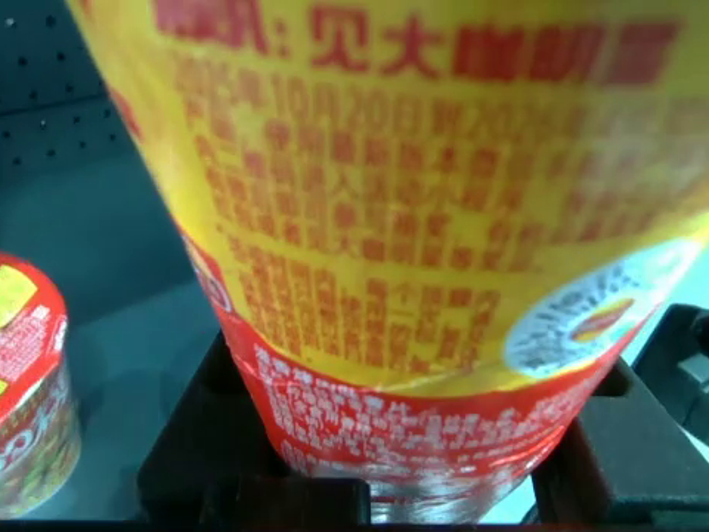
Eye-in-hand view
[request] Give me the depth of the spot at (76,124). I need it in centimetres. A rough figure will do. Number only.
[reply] 37
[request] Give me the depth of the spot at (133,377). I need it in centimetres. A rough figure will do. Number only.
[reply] 28
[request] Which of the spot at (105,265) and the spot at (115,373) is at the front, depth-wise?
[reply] spot at (115,373)
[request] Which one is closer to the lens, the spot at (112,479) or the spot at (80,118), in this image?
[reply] spot at (112,479)
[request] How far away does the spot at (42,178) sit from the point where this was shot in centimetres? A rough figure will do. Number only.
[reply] 36
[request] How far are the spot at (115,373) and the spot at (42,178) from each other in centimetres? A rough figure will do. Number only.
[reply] 18
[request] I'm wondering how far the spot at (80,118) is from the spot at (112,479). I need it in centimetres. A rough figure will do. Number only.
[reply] 27
